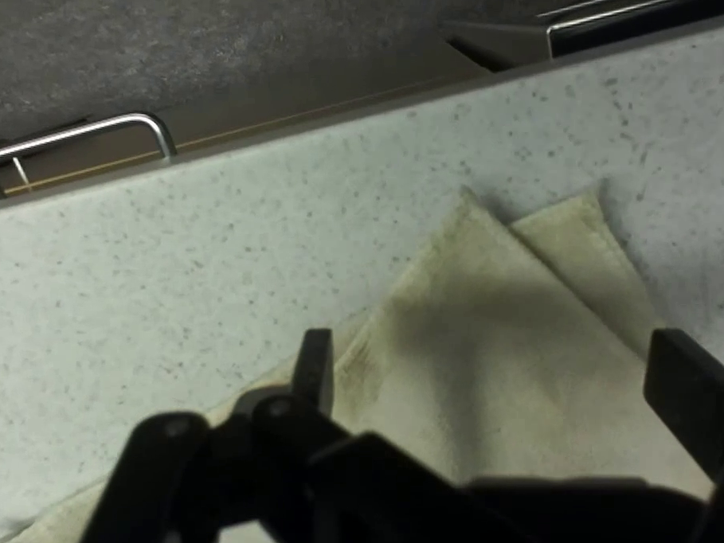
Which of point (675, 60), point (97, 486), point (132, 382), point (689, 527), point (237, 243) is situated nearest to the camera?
point (689, 527)

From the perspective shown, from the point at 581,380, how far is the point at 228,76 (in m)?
0.889

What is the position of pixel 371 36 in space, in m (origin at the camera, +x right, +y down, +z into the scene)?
(0.015, -0.375, 0.929)

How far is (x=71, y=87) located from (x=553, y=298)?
3.322ft

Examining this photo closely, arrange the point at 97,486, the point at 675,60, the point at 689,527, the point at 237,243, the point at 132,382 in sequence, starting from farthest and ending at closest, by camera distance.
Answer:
the point at 97,486 → the point at 132,382 → the point at 237,243 → the point at 675,60 → the point at 689,527

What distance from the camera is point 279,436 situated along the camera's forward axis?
10.7cm

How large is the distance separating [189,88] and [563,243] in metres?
0.912

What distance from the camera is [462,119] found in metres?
0.180

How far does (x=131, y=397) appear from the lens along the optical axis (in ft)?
0.761

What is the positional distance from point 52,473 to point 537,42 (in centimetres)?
26.7

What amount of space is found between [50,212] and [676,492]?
20.1 cm

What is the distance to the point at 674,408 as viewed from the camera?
14.2 centimetres

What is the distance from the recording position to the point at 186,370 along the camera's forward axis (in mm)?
225

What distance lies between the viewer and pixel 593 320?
198 millimetres

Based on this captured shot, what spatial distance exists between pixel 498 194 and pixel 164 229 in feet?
0.375

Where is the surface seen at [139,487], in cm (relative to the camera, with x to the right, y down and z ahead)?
(-3.5, 3.4, 9.3)

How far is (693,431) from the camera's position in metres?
0.134

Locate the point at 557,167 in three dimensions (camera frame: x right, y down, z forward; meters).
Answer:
(0.062, -0.033, 0.184)

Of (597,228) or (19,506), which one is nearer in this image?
(597,228)

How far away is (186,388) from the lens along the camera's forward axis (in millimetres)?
229

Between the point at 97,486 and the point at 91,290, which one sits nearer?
the point at 91,290

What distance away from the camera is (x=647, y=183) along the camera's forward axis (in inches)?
7.23

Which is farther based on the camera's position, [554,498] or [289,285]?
[289,285]
